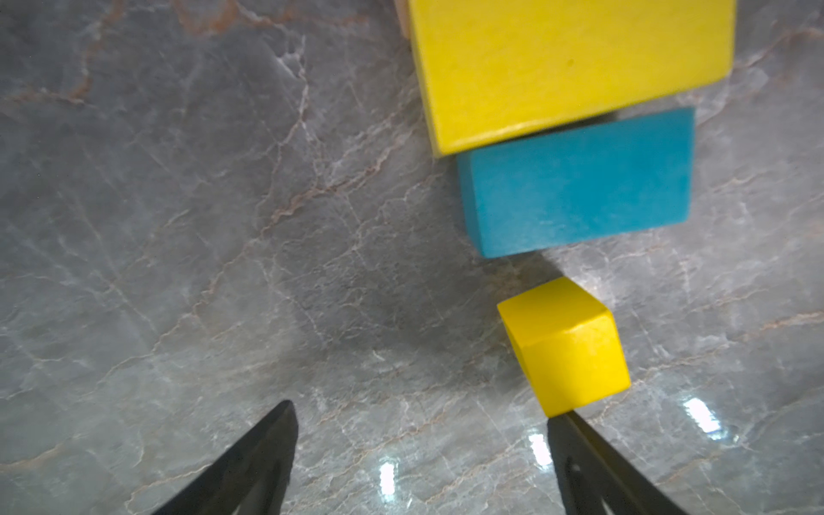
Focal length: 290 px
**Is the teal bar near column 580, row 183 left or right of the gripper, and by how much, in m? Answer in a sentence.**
The lateral offset of the teal bar near column 580, row 183 from the gripper fingertips is 0.035 meters to the right.

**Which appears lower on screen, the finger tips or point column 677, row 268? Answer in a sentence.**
The finger tips are lower in the photo.

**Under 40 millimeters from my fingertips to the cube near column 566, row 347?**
No

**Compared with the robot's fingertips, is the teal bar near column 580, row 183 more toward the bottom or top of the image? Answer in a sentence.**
The teal bar near column 580, row 183 is closer to the top edge than the robot's fingertips.

